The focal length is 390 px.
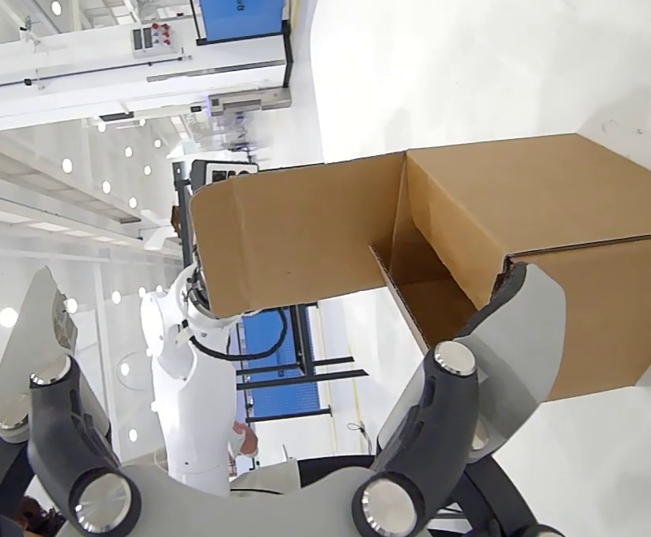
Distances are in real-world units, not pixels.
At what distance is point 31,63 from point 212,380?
157.20 inches

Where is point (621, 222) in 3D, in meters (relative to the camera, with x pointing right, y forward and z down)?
(0.095, 0.132, -0.015)

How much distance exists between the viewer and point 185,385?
0.39 metres

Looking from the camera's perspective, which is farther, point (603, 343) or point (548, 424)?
point (548, 424)

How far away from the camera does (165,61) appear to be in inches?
130.48

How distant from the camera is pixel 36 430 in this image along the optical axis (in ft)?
0.21

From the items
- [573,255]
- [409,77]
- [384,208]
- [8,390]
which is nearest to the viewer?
[8,390]

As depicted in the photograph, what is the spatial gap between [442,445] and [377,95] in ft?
1.37

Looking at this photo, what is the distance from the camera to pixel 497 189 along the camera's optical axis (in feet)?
0.49

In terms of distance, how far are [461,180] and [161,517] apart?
0.15 meters

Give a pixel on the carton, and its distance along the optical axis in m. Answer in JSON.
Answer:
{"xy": [581, 232], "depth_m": 0.129}

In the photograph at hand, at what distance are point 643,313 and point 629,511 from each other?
0.11 m

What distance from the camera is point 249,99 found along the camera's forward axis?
12.967 ft

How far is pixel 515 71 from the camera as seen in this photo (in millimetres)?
216

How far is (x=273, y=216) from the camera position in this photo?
19.4cm

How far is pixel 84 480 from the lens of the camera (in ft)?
0.19

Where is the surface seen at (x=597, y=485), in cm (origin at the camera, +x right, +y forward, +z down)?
(13.6, 20.9, 10.9)

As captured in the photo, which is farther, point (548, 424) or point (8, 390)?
point (548, 424)
